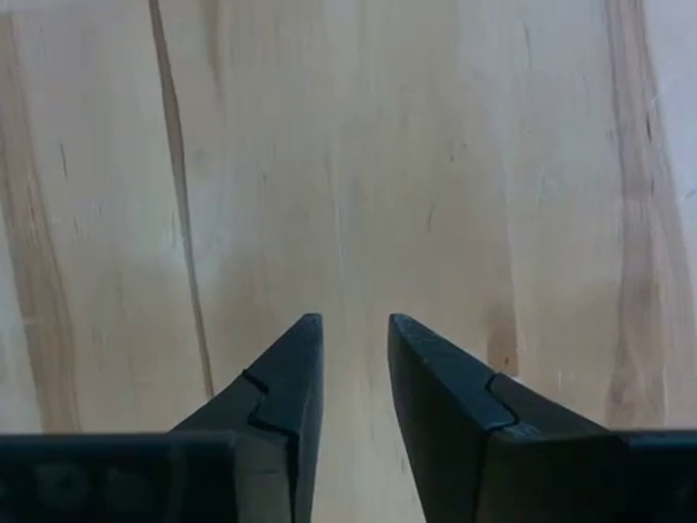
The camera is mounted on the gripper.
Query: Where along the depth axis is pixel (278, 369), counting from the camera, in millimetres? Tell me briefly.
Result: 76 mm, roughly.
Query: Pixel (365, 352) — depth, in millimetres? Tell me briefly.
Result: About 129 mm from the camera.
Query: How far into the scene is pixel (86, 209), counting from the camera, in millimetres? Tell me briefly.
Result: Depth: 115 mm.
Query: Given 200 mm, is pixel (555, 42) nearer the camera than that? True or false?
Result: true
Query: Is pixel (516, 115) less than 260 mm out from the lens? True or false?
Result: true
Query: Is pixel (487, 414) further back in the scene than pixel (575, 23)? True or false?
Result: false
